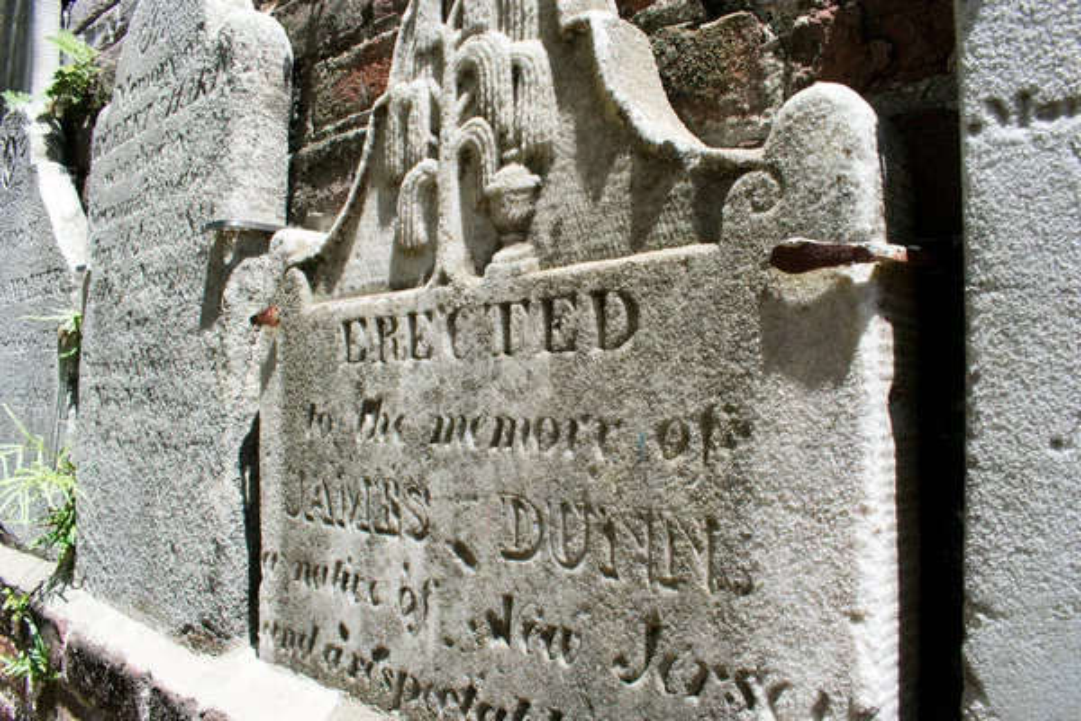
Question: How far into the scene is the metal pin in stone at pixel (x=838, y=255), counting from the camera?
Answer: 97 centimetres

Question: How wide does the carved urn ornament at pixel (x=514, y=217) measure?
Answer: 4 centimetres

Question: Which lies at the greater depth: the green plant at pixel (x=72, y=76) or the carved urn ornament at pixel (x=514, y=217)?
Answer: The green plant

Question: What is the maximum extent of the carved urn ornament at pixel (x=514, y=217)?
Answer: 10 centimetres

